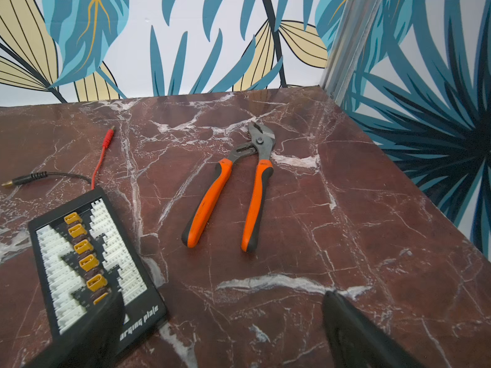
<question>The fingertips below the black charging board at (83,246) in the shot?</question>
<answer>Yes.</answer>
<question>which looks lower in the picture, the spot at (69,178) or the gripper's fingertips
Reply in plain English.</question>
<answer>In the picture, the gripper's fingertips appear lower than the spot at (69,178).</answer>
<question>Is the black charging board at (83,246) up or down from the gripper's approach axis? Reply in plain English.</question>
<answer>It's down in the gripper's frame.</answer>
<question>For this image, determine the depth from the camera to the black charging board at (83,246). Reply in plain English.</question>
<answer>Depth: 7.0 inches.</answer>
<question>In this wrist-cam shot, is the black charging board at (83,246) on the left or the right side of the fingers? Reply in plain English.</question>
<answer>That's left.</answer>
